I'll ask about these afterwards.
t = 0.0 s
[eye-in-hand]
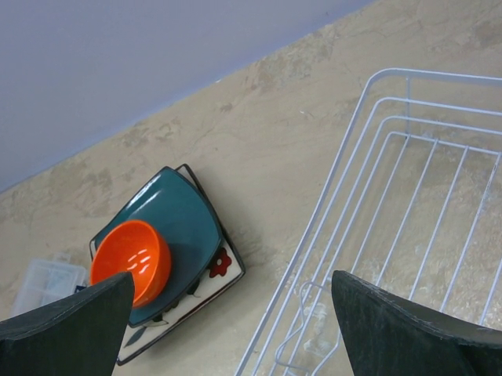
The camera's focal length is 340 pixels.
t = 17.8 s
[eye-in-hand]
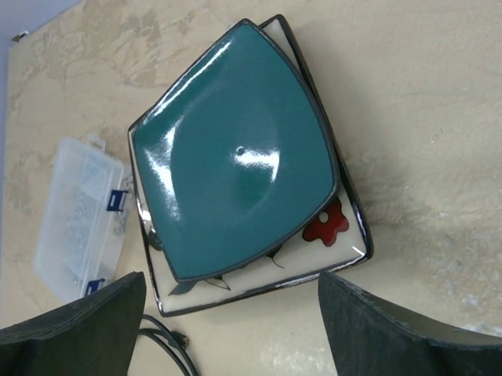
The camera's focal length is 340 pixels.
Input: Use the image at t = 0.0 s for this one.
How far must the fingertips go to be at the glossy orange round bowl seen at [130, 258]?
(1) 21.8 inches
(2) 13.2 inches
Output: (2)
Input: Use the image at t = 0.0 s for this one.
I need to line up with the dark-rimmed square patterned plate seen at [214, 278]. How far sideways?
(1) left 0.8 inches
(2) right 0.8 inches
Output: (1)
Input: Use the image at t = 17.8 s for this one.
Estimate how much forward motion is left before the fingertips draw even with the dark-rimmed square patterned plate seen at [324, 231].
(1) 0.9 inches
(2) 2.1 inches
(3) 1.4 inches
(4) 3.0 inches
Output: (4)
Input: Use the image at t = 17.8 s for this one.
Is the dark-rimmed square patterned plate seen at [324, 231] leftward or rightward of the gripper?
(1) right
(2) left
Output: (1)
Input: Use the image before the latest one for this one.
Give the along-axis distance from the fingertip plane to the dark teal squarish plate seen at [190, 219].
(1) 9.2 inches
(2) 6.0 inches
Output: (1)
